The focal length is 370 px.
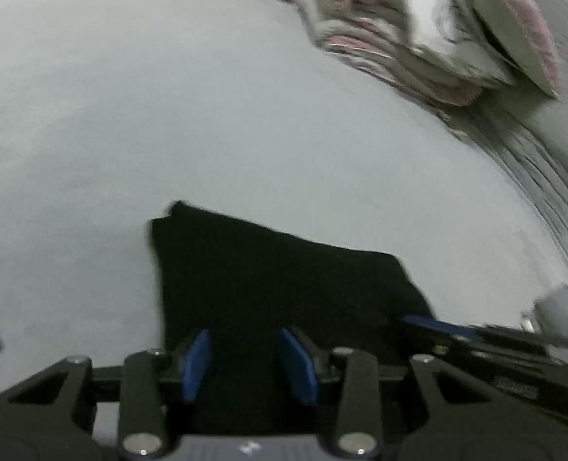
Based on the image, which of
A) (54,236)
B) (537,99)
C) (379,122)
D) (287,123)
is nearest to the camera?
(54,236)

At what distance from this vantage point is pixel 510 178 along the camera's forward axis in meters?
0.80

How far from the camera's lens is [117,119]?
297 mm

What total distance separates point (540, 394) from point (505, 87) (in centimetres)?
104.7

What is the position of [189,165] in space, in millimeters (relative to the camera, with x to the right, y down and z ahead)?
(-78, -55, 295)

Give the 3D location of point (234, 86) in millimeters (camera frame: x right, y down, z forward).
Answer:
(-61, -188, 447)

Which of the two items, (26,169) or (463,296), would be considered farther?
(463,296)

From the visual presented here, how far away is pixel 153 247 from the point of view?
21.5 cm

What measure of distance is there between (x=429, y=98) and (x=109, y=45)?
0.84 m

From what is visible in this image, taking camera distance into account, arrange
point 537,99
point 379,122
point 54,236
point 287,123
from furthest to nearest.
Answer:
point 537,99 → point 379,122 → point 287,123 → point 54,236

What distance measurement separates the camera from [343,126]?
0.51 meters

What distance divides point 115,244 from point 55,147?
0.11 metres

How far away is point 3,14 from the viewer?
36.3cm

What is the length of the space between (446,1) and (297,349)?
100.6 centimetres

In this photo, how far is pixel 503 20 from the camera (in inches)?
25.11

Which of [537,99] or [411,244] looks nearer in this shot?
[411,244]

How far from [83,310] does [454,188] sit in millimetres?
575

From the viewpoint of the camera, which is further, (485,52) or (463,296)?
(485,52)

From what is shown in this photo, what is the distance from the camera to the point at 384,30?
843 millimetres

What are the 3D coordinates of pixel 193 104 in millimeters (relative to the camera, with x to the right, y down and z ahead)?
(-95, -138, 371)

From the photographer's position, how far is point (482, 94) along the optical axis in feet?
3.13

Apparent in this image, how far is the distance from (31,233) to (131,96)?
0.20 metres

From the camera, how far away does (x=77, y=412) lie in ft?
0.21
